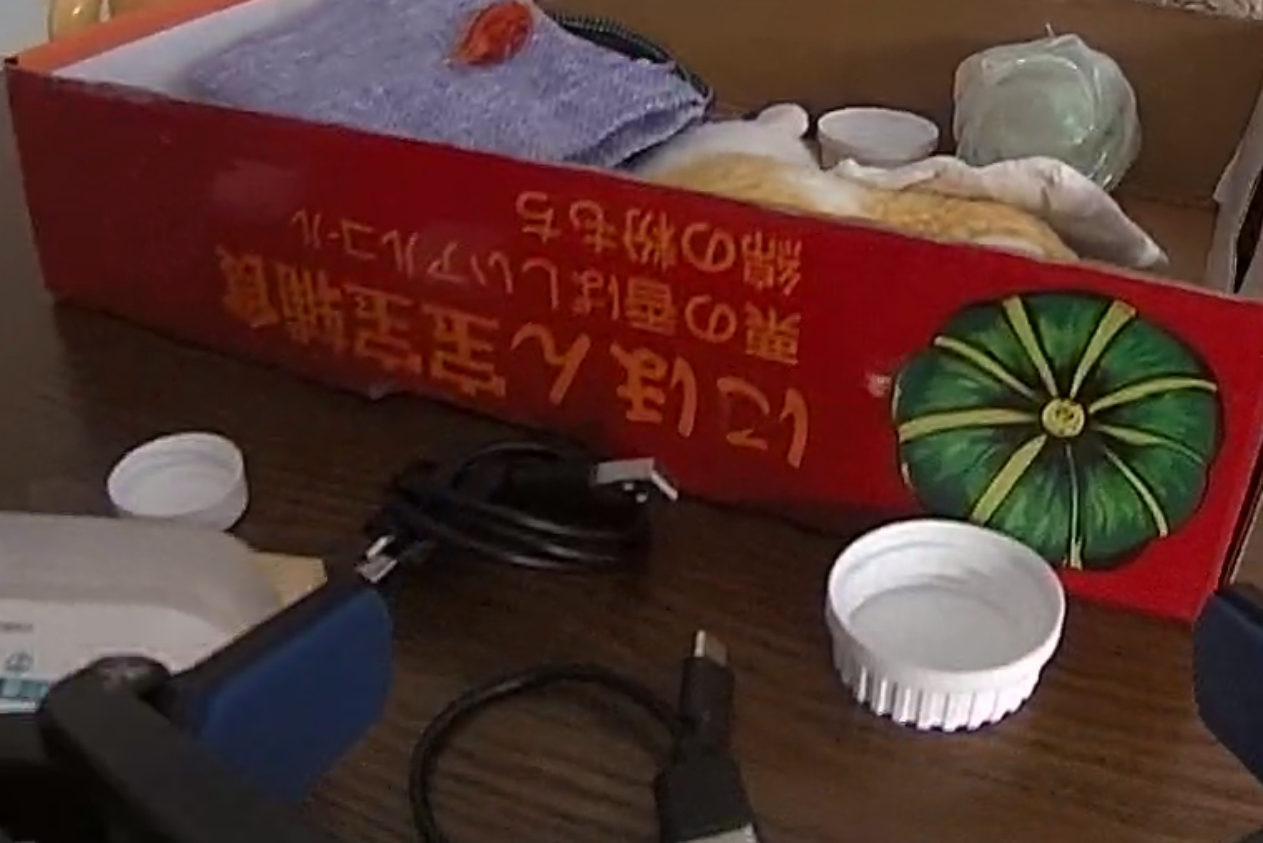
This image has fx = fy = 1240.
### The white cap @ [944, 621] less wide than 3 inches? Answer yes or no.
Yes.

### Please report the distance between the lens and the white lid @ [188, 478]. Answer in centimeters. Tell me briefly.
From the viewpoint of this photo, the white lid @ [188, 478] is 23.6 centimeters away.

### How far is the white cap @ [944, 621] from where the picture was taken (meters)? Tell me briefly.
The range from the camera to the white cap @ [944, 621] is 0.214 meters.

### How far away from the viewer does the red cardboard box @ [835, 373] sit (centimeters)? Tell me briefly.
The red cardboard box @ [835, 373] sits 22.8 centimeters from the camera.

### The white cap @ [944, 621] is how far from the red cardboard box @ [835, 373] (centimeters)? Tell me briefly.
The distance of the red cardboard box @ [835, 373] from the white cap @ [944, 621] is about 5.0 centimeters.

